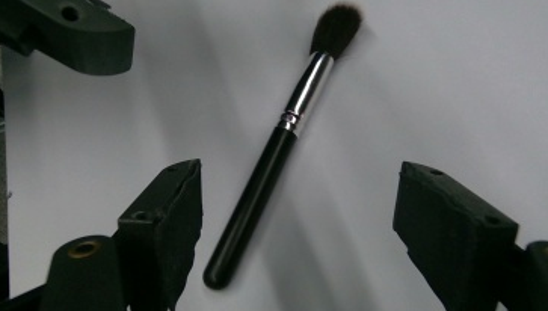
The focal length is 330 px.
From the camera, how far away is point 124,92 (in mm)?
182

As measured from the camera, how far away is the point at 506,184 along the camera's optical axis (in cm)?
14.2

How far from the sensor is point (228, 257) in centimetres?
13.7

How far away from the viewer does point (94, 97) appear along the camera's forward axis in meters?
0.183

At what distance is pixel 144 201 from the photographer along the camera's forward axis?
0.247ft

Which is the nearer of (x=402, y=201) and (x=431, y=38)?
(x=402, y=201)

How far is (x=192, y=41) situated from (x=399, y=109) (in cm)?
12.1

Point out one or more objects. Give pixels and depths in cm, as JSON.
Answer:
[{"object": "thick brush", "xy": [280, 136], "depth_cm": 15.6}]

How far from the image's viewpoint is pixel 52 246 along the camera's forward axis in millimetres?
150

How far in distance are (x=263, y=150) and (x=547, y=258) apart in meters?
0.112

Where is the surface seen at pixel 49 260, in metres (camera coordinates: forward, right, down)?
(0.148, -0.104, 0.048)

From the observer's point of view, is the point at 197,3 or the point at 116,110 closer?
the point at 116,110

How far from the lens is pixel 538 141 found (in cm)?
14.8

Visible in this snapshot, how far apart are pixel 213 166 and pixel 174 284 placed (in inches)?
3.42

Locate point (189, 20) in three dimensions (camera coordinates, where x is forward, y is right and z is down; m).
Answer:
(0.198, -0.052, -0.082)

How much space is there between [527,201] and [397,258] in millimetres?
60

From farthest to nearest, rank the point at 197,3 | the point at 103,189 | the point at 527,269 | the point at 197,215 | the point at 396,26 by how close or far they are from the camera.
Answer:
the point at 197,3 > the point at 396,26 > the point at 103,189 > the point at 197,215 > the point at 527,269

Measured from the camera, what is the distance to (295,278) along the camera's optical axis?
0.442ft
